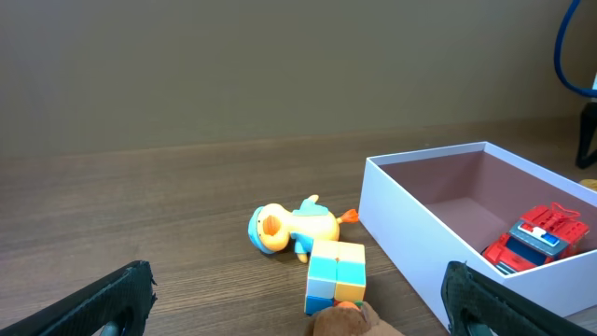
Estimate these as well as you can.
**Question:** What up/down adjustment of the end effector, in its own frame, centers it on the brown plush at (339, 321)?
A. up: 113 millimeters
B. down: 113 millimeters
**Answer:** B

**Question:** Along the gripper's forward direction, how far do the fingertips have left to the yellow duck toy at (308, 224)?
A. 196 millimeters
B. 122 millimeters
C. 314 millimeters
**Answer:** A

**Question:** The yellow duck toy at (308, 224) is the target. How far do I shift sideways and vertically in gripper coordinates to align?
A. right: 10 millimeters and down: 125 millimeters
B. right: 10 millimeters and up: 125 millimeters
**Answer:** A

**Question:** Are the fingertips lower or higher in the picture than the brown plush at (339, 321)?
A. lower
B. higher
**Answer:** B

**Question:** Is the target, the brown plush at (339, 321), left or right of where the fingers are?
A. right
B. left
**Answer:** A

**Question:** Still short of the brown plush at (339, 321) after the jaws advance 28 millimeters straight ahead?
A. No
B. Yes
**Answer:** B

